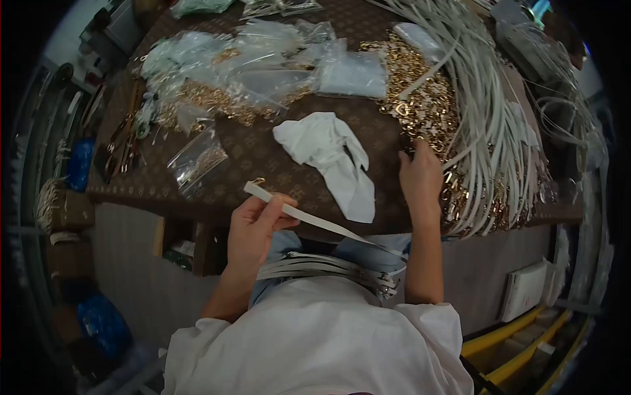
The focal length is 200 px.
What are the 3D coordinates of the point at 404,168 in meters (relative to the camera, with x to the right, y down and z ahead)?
(0.142, -0.047, 0.298)

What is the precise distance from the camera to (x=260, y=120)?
13.93 inches

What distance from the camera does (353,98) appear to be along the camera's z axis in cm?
35.1

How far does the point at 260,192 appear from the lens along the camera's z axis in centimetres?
24.2

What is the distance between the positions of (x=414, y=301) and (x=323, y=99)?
16.39 inches

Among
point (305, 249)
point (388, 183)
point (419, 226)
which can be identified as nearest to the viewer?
point (419, 226)

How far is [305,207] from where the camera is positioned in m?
0.332

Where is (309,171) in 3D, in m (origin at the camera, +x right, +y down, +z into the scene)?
(-0.009, -0.045, 0.341)

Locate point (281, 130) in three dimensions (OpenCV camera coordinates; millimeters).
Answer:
(-56, -113, 321)

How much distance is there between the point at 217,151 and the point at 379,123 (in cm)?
31.0

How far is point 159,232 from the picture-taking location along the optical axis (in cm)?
87.7

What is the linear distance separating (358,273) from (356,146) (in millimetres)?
291

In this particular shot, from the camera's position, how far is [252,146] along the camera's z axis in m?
0.351

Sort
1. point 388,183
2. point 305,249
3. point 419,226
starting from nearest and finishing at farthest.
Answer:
point 419,226 < point 388,183 < point 305,249

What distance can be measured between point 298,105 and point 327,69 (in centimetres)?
9.6

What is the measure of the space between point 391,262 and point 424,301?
23.9cm

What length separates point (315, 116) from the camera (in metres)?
0.333

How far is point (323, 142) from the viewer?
324 millimetres

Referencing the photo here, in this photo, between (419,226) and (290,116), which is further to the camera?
(290,116)

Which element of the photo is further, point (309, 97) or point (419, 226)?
point (309, 97)

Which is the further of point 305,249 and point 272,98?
point 305,249

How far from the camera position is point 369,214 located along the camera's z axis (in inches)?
12.95

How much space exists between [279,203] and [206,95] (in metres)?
0.310
